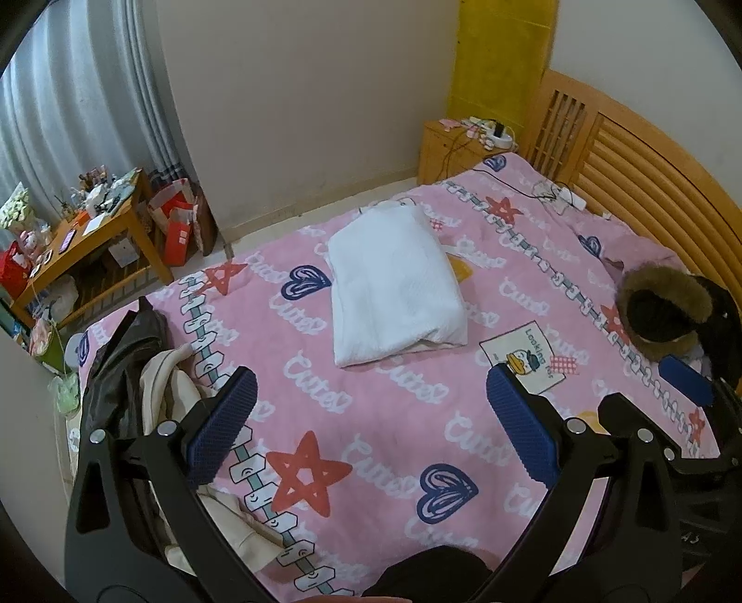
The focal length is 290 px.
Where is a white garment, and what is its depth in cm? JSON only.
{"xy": [394, 283], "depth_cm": 58.8}
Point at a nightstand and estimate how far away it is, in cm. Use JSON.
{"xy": [464, 144], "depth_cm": 119.6}
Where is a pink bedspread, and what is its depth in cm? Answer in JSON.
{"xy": [371, 418], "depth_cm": 48.9}
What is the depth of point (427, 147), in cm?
139.7
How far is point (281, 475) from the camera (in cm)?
41.1
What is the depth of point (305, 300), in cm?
64.6
